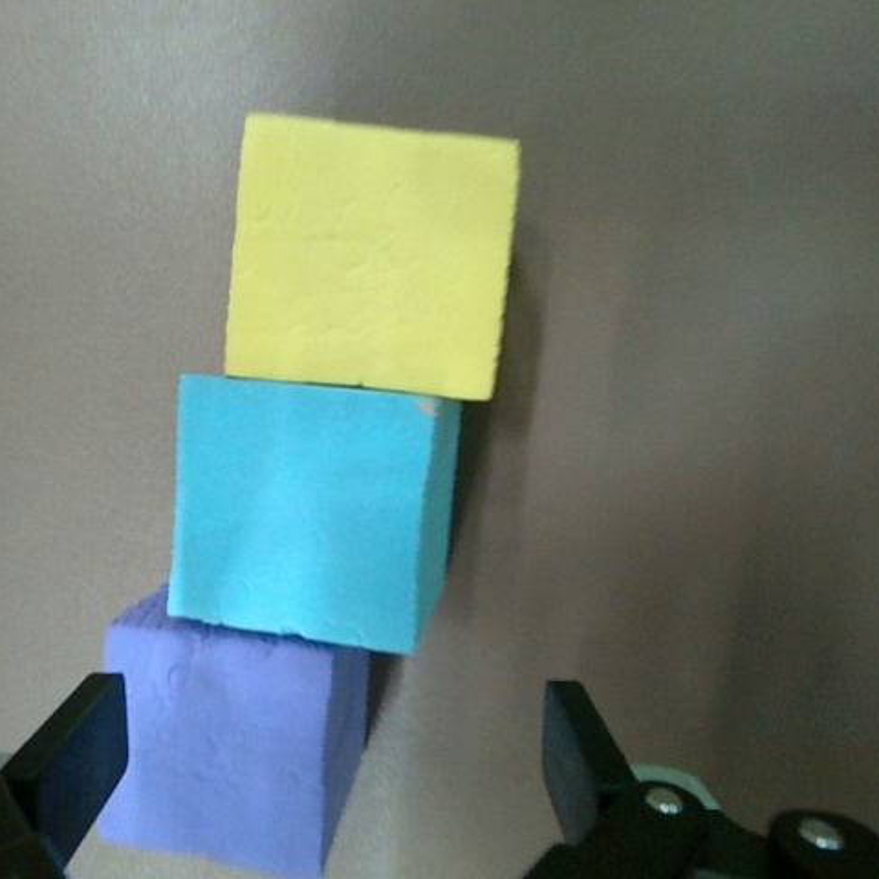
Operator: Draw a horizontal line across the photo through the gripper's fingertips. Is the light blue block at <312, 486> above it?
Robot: yes
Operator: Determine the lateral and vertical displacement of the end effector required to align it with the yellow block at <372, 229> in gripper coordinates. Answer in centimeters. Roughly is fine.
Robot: 1 to the right; 11 up
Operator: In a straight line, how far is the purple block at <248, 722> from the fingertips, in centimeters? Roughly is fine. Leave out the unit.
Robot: 3
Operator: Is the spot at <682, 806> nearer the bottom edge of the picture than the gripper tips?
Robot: yes
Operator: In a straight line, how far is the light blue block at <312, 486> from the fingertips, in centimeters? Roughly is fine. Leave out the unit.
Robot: 5
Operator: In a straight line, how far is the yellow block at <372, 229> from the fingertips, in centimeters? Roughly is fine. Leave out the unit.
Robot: 11
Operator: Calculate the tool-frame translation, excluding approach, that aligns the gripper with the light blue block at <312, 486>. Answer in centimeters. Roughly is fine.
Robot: 1 to the left; 5 up
